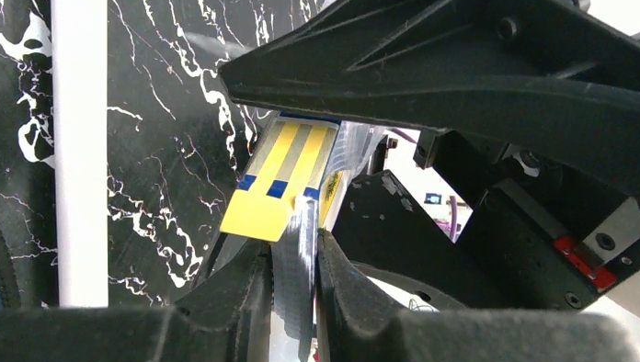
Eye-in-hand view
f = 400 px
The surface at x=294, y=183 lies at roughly eleven centimetres from the camera.
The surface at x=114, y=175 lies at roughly twenty-six centimetres from the camera.
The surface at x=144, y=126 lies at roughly twenty-eight centimetres from the camera.
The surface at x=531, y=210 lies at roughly fourteen centimetres from the camera.
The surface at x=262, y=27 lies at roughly forty-five centimetres from the camera.
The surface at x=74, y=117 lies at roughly twenty centimetres from the camera.
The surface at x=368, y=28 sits thirteen centimetres from the camera.
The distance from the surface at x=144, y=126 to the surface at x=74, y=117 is eight centimetres.
